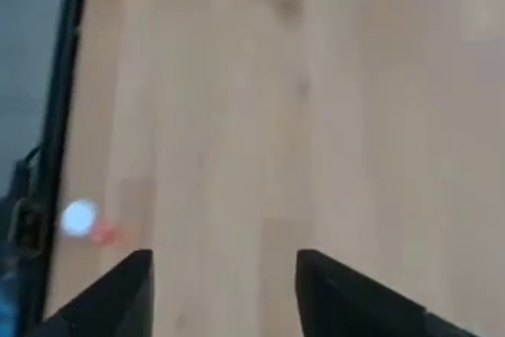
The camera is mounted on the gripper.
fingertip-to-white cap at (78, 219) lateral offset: 99 mm to the left
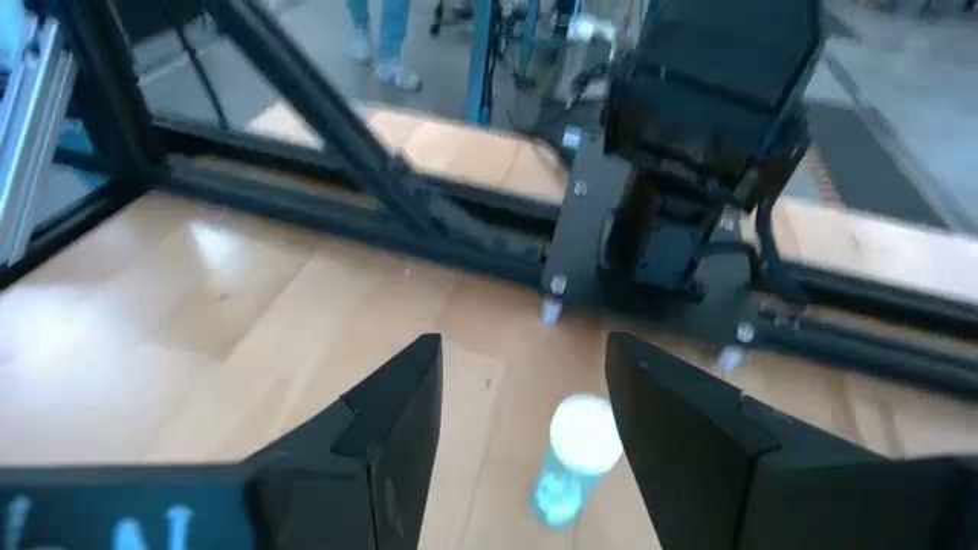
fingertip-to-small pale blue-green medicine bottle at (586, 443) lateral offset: 24 mm to the right
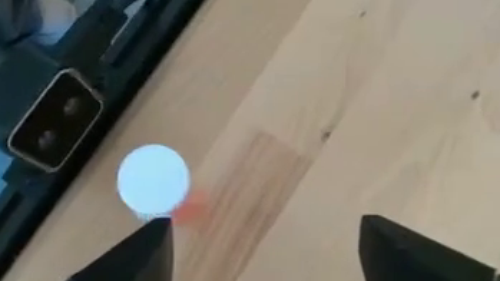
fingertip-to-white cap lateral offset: 38 mm to the left
